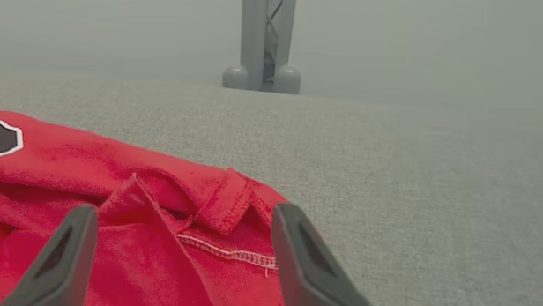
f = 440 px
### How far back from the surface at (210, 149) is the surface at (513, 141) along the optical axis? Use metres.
0.050 m

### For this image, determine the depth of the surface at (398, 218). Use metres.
0.260 m

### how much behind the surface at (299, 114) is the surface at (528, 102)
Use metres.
0.311 m

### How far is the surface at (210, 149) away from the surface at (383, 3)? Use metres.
0.403 m

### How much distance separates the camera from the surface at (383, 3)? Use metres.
0.605 m

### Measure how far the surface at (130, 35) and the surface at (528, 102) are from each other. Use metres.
0.564 m

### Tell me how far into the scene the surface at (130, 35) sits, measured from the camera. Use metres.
0.642 m

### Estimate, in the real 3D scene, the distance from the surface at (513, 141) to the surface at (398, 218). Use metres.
0.137 m

